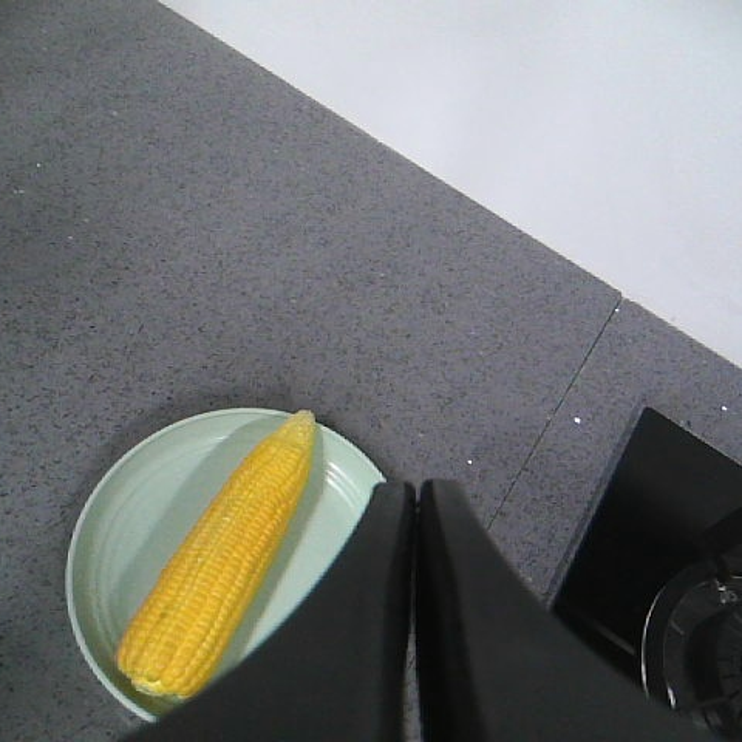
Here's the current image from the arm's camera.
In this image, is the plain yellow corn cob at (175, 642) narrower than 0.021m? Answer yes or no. no
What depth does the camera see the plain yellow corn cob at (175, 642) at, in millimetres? Around 397mm.
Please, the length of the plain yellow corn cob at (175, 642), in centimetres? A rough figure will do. I make the plain yellow corn cob at (175, 642) about 18cm.
